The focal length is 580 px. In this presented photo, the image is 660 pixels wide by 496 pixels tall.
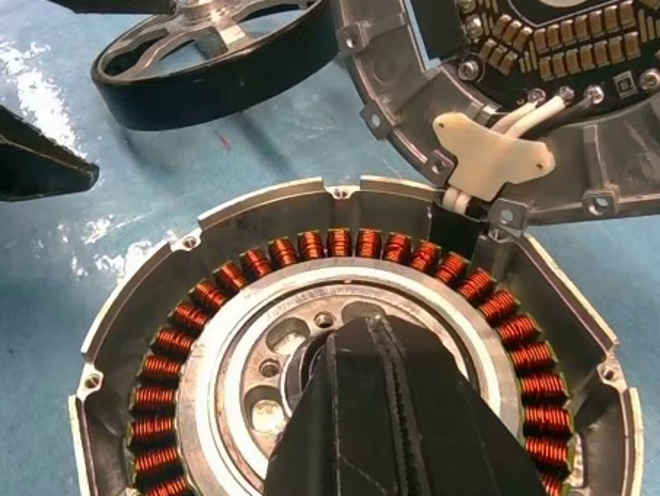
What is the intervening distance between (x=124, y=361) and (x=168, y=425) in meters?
0.02

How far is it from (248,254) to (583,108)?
7.1 cm

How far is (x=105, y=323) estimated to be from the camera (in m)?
0.11

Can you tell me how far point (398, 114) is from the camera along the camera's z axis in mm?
127

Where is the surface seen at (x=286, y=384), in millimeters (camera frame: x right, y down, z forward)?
(-8, 25, 106)

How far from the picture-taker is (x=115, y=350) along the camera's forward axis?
0.11 metres

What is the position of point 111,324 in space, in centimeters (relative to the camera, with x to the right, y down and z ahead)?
(-4.3, 1.5, 11.1)

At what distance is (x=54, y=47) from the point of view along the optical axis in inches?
9.37

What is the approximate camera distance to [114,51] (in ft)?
0.63

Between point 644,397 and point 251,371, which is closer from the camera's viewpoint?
point 251,371

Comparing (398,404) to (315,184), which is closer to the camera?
(398,404)

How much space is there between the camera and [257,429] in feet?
0.34

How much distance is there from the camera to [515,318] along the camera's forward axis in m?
0.12

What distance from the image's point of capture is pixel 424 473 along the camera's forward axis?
0.199 ft

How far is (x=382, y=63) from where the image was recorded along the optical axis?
0.12m

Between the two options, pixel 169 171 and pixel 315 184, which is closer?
pixel 315 184

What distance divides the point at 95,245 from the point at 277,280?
0.247 feet

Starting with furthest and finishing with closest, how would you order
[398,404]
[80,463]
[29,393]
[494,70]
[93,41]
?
[93,41], [29,393], [494,70], [80,463], [398,404]

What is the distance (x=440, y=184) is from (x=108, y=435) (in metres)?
0.08

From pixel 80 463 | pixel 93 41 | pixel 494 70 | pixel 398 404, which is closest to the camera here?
pixel 398 404

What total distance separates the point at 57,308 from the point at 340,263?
8.4 cm

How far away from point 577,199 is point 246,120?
4.79 inches

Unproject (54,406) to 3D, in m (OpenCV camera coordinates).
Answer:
(-0.067, 0.039, 0.136)
